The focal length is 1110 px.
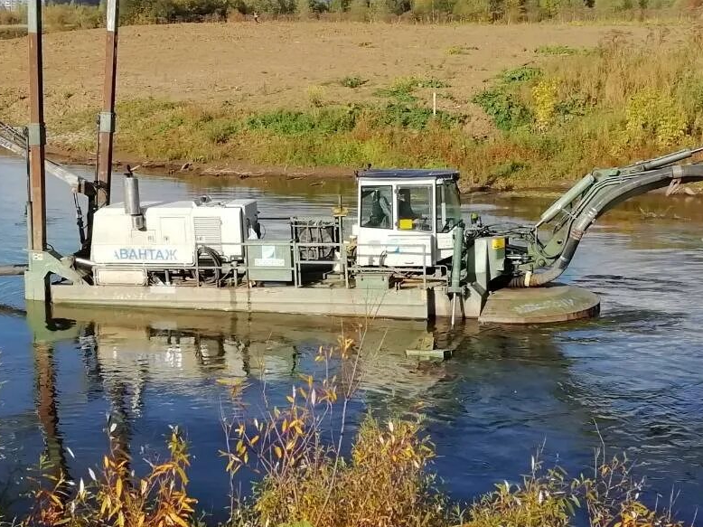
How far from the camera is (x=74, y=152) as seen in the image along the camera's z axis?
44.9 metres

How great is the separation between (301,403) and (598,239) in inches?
645

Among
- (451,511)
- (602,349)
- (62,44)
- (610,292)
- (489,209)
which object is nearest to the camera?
(451,511)

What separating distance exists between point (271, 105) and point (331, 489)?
137 ft

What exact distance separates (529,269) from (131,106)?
31.3 meters

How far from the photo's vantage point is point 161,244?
73.3ft

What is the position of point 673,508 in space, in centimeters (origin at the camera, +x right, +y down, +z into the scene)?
(384, 293, 1342)

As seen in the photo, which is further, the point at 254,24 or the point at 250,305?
the point at 254,24

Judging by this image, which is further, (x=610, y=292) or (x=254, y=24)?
(x=254, y=24)

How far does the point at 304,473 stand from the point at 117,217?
1528cm

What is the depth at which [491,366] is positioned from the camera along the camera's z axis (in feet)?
63.3

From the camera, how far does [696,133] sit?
38.6 meters

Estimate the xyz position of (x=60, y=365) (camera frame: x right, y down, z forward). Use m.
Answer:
(-5.16, 1.81, 19.50)

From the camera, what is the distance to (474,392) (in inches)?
704

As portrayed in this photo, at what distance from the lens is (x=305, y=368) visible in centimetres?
1923

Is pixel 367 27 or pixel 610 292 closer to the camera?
pixel 610 292

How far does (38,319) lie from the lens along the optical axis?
73.9 ft

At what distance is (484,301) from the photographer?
2155 cm

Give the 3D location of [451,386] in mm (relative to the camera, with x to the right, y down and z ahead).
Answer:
(1620, 1999, 18153)

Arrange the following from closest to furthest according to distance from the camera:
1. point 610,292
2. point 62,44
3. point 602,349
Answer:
point 602,349 → point 610,292 → point 62,44

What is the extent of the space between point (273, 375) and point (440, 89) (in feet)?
103

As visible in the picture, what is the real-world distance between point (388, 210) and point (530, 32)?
51566mm

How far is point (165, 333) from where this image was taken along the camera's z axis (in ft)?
71.2
